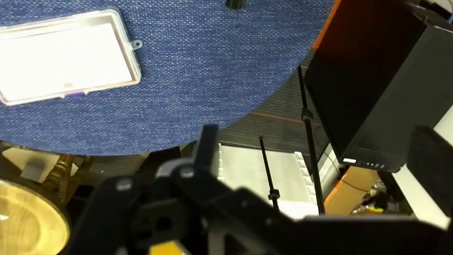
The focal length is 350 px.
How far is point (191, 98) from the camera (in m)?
0.484
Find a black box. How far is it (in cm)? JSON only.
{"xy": [398, 60], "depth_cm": 85.0}
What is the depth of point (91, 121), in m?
0.484
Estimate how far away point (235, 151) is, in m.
1.410
